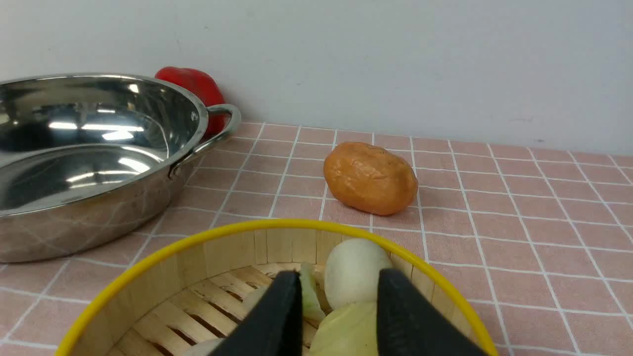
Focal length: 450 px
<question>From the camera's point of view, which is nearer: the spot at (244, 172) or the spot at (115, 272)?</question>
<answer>Looks like the spot at (115, 272).</answer>
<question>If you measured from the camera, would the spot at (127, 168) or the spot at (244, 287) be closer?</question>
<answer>It looks like the spot at (244, 287) is nearer.</answer>
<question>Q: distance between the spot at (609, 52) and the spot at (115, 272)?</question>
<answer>450 millimetres or so.</answer>
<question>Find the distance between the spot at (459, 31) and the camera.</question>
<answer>Roughly 418 millimetres from the viewpoint.</answer>
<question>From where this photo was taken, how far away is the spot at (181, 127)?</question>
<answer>378 millimetres, roughly.</answer>
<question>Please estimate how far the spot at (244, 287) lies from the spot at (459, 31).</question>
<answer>That's roughly 310 millimetres.</answer>
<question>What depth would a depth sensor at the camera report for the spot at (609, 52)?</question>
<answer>The spot at (609, 52) sits about 409 millimetres away.</answer>
